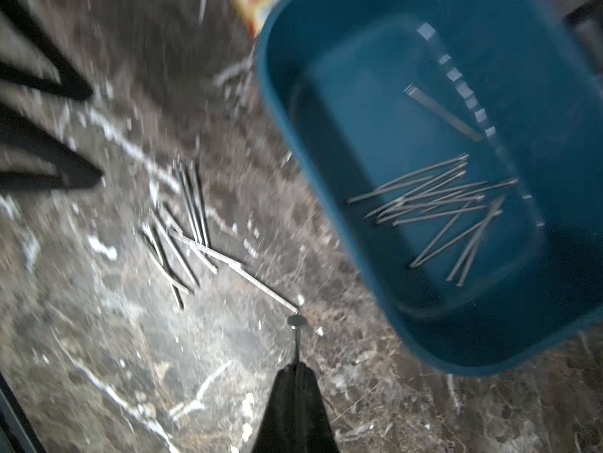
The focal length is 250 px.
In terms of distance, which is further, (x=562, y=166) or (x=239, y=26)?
(x=239, y=26)

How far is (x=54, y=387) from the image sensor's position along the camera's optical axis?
21.2 cm

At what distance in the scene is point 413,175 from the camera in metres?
0.21

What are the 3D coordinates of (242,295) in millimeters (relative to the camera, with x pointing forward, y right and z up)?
(214, -51, -55)

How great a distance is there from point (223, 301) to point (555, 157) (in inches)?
10.42

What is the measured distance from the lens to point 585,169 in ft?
0.56

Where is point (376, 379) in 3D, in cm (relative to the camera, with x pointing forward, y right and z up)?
(20.9, 6.1, -11.8)

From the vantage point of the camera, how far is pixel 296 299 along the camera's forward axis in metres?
0.21

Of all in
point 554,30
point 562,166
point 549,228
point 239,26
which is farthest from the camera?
point 239,26

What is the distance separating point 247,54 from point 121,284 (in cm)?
21.9

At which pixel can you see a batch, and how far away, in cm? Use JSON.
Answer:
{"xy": [438, 204], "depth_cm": 21.2}

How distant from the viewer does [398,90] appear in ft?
0.71

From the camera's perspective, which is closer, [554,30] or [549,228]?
[554,30]

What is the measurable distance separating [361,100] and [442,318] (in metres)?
0.18

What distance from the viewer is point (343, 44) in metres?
0.21

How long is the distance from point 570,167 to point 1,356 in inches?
18.68

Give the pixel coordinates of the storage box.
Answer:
(288,110)

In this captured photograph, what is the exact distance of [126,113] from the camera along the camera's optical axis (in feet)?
0.74

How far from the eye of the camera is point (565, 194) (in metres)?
0.19
